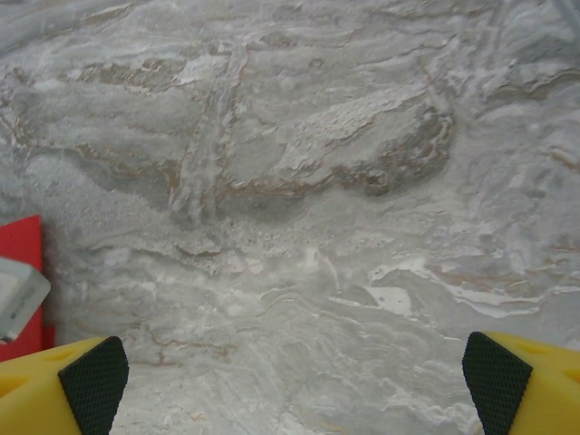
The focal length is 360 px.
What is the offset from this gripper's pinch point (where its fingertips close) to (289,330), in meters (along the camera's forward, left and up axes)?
(0.178, 0.002, -0.051)

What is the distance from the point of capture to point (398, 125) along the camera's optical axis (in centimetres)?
31.5

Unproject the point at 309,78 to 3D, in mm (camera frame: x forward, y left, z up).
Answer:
(345, -18, 136)

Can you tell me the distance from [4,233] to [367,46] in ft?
1.26

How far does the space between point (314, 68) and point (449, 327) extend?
10.33 inches

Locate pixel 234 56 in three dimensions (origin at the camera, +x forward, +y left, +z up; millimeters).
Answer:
(366, 59, 168)

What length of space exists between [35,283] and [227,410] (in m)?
0.15

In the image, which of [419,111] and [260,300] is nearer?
[260,300]

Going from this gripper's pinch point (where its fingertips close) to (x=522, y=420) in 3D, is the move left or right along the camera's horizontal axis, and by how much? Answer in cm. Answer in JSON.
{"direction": "right", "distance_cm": 4.6}

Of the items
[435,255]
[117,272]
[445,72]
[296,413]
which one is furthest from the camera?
[445,72]

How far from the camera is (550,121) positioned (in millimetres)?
298

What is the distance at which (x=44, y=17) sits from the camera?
0.42 metres

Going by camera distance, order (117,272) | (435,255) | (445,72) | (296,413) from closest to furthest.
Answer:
(296,413), (435,255), (117,272), (445,72)

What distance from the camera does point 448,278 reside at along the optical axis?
0.879ft

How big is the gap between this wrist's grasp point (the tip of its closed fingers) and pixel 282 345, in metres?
0.19

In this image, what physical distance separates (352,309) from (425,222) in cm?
9.1

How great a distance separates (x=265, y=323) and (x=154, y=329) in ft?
0.30

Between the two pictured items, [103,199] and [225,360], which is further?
[103,199]

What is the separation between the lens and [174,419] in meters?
0.26

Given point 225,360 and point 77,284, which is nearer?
point 225,360

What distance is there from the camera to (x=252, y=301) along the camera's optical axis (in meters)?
0.28

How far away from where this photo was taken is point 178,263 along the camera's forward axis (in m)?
0.30

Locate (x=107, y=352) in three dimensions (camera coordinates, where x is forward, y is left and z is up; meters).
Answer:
(0.086, 0.045, -0.033)

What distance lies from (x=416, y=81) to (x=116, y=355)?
13.01 inches

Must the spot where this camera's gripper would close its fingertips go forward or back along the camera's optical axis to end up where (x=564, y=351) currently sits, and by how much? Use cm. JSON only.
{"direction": "back", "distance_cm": 1.7}

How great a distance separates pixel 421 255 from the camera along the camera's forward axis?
0.907ft

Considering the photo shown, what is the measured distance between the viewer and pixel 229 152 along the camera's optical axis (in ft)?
1.08
